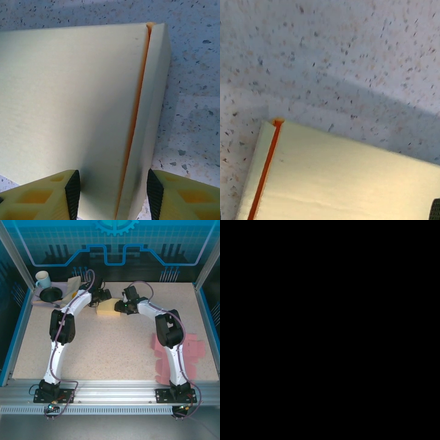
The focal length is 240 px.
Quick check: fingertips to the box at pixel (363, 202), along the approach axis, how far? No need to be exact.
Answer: 1 in.
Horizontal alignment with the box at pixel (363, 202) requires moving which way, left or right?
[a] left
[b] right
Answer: b
